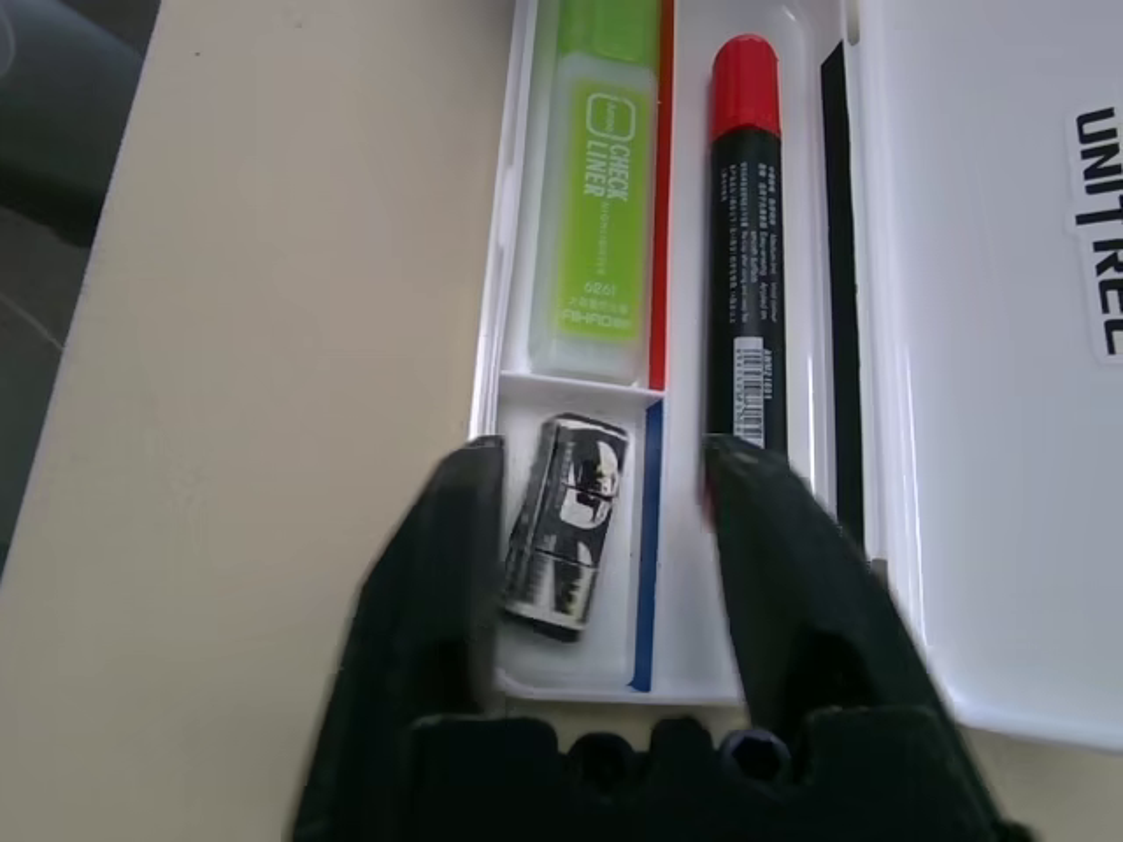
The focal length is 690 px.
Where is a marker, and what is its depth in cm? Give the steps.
Position in the image: (746, 393)
Edge pixels: (711, 245), (781, 244)
Size in pixels = √((781 - 711)² + (245 - 244)²) = 70 px
Actual size ≈ 1.6 cm
Distance = focal length × actual size / size in pixels = 690 × 1.6 / 70 = 15.8 cm
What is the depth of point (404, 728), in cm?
6.5
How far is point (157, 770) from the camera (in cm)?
12.2
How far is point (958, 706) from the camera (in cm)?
13.5
